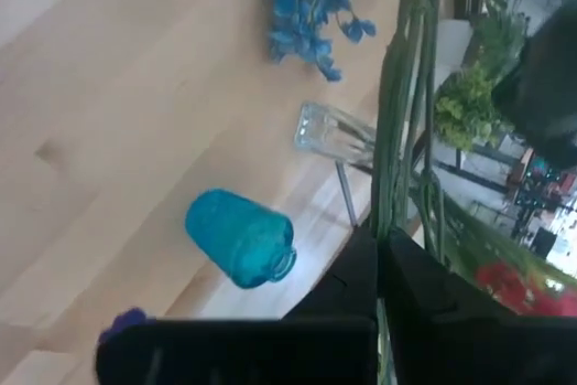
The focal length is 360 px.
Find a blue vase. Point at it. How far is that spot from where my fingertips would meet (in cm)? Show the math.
Where the fingertips would meet: pixel (367, 248), depth ≈ 10.9 cm
Blue vase: pixel (238, 231), depth ≈ 28.8 cm
Forward = object depth − fingertip depth = 28.8 − 10.9 = 17.9 cm
Right of the fingertips ≈ -8.6 cm
Down from the fingertips ≈ 1.7 cm
Distance = √(forward² + right² + down²) = √(17.9² + (-8.6)² + 1.7²) = 19.9 cm
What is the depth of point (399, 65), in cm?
10.2
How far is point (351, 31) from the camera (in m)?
0.31
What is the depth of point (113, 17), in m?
0.21
